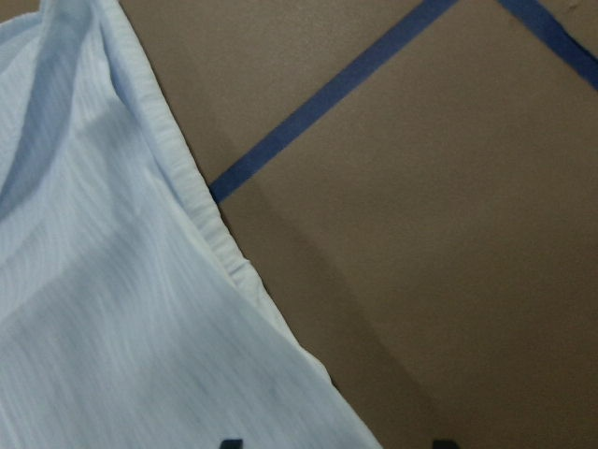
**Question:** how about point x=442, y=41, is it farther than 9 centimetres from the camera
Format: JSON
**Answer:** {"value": true}

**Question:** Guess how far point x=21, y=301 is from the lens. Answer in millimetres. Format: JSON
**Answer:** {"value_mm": 208}

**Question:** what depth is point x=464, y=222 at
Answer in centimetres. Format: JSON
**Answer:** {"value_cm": 16.3}

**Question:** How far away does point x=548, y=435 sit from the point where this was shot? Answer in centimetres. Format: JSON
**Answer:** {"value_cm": 14.6}

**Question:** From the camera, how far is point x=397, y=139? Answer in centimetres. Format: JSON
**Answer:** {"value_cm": 17.4}

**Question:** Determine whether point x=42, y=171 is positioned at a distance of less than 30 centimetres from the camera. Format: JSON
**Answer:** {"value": true}

